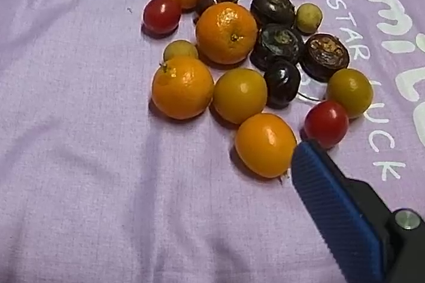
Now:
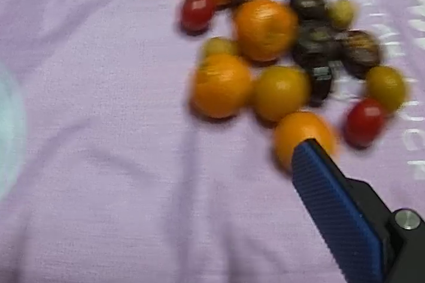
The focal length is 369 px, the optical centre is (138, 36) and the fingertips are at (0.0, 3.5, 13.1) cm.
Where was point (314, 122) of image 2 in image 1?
[277, 124]
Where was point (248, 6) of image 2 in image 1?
[213, 10]
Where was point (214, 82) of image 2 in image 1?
[177, 84]
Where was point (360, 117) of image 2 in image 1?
[323, 119]
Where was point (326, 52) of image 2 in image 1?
[290, 56]
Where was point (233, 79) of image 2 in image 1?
[196, 81]
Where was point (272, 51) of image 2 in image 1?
[235, 54]
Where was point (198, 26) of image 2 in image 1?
[163, 30]
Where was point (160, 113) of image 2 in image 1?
[124, 115]
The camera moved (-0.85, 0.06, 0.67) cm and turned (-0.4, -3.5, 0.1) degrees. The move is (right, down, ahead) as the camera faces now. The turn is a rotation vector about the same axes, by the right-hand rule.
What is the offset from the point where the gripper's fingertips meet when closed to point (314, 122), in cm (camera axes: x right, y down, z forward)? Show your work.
Same point in image 1: (277, 124)
Lens distortion: too large to triangulate
Depth: about 19.4 cm
Right of the camera: about 10.3 cm
Down from the camera: about 5.1 cm
Offset = (right, down, depth) - fingertips = (10.3, 5.1, 19.4) - (0.0, 3.5, 13.1) = (10.3, 1.6, 6.3) cm
Between the fingers? no
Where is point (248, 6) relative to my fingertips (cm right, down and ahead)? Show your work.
Same point in image 1: (213, 10)
Lens distortion: too large to triangulate
Depth: about 25.2 cm
Right of the camera: about 7.8 cm
Down from the camera: about -2.1 cm
Offset = (right, down, depth) - fingertips = (7.8, -2.1, 25.2) - (0.0, 3.5, 13.1) = (7.8, -5.6, 12.1) cm
Between the fingers? no
